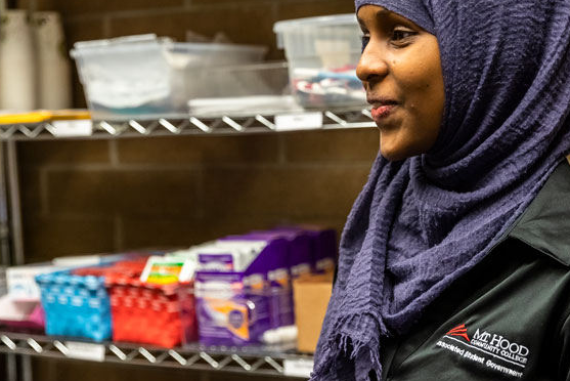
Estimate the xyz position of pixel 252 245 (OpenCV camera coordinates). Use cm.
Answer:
(-7, 11, 220)

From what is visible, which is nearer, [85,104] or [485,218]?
[485,218]

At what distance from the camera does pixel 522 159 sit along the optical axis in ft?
4.29

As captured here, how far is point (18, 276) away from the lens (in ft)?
8.37

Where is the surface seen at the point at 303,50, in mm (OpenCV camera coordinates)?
(37, -280, 2099)

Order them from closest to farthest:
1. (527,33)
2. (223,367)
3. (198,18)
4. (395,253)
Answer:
(527,33)
(395,253)
(223,367)
(198,18)

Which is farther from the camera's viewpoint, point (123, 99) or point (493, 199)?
point (123, 99)

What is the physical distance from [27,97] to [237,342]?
3.10 ft

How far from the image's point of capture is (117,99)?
2322 millimetres

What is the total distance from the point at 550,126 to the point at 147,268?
48.2 inches

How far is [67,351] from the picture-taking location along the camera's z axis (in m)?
2.39

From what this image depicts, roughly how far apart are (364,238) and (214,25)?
1.33 metres

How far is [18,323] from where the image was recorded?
258cm

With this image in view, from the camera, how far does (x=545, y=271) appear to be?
127cm

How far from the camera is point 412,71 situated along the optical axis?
1342mm

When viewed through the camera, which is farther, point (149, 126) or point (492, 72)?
point (149, 126)

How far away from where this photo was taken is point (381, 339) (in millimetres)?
1428

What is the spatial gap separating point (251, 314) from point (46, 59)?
1023 millimetres

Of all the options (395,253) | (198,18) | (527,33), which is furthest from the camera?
(198,18)

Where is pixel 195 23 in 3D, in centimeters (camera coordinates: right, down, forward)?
(-24, -45, 280)

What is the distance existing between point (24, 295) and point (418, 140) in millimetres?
1459

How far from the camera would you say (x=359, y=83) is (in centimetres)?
202

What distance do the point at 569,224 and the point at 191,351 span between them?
1.13 meters
